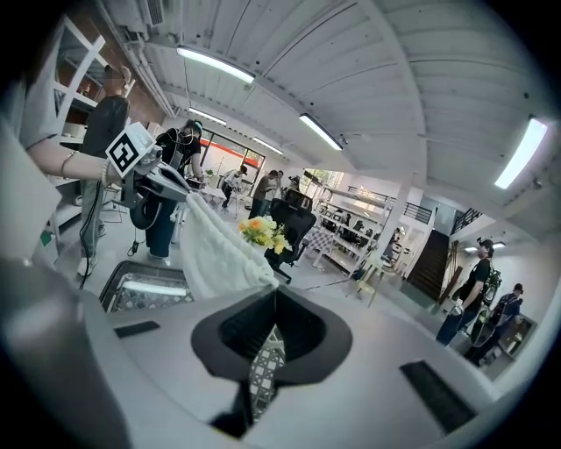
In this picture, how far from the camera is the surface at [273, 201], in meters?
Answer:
1.39m
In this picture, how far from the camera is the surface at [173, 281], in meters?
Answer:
0.41m
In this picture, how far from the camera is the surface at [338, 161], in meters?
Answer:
3.91m
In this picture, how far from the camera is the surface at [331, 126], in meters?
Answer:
2.36m
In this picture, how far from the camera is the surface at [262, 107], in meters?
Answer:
2.57m
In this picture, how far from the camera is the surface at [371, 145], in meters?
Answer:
2.26m
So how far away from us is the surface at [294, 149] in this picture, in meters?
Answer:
4.42m
